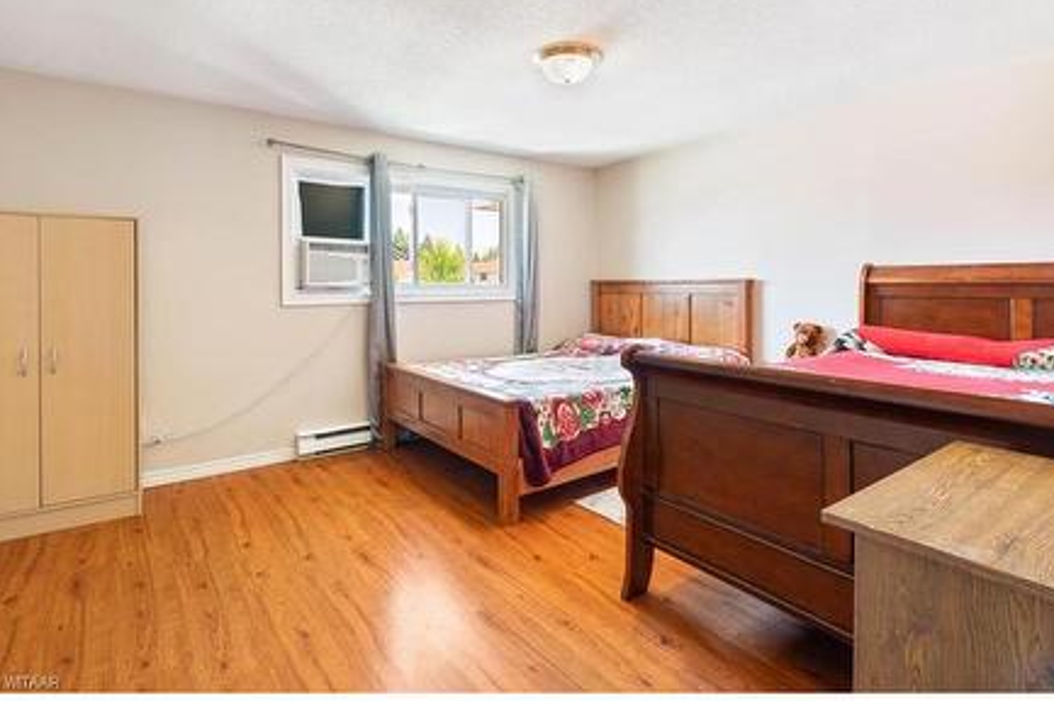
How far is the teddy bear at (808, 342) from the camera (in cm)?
348.8
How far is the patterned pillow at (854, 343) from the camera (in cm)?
298.4
